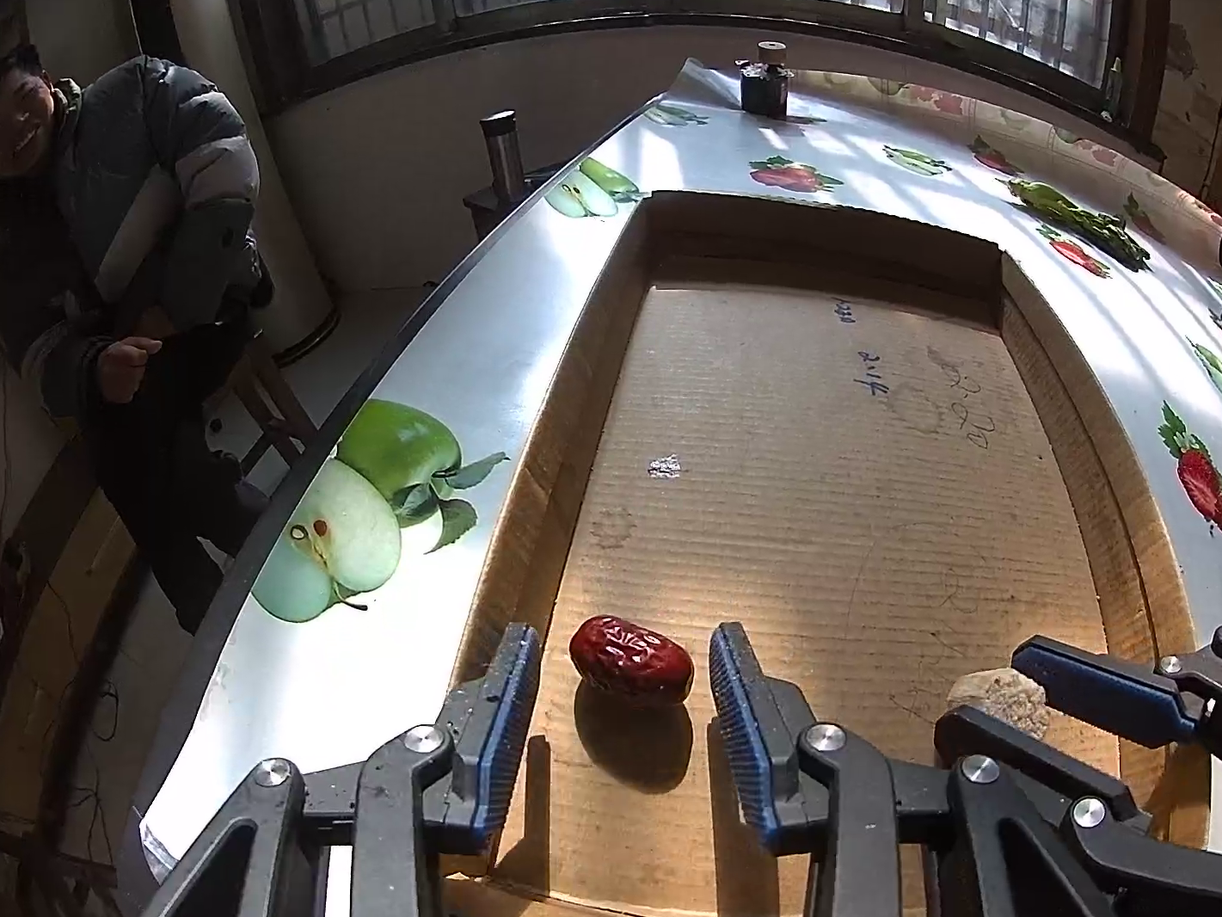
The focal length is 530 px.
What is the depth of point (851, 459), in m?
0.173
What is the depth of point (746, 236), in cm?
24.7
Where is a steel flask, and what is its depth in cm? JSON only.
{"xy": [504, 147], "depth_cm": 89.8}
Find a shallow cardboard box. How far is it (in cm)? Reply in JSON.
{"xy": [801, 435], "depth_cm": 18.1}
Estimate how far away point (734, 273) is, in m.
0.248
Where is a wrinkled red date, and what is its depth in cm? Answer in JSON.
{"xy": [633, 672], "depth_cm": 11.0}
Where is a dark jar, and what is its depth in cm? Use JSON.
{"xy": [766, 83], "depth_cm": 45.3}
